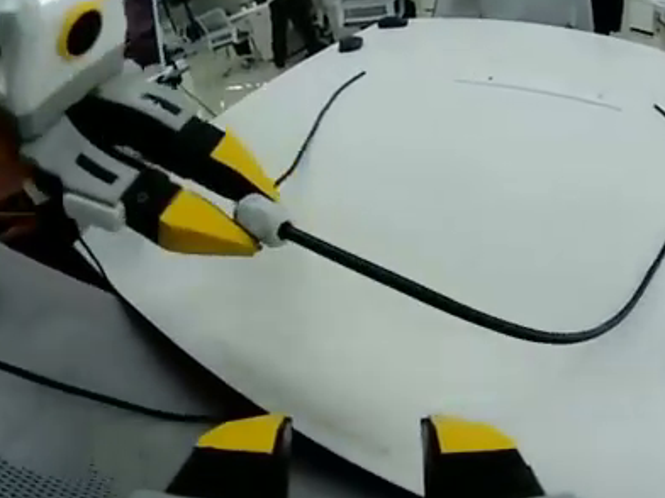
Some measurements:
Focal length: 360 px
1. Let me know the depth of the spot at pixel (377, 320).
Around 26.5 cm.
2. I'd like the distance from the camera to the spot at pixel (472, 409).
Around 19.8 cm.
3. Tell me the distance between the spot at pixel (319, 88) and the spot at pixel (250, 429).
Around 66.2 cm.
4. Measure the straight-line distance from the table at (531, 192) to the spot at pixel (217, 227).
Around 29.8 cm.
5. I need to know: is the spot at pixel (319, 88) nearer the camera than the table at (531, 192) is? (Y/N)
N.
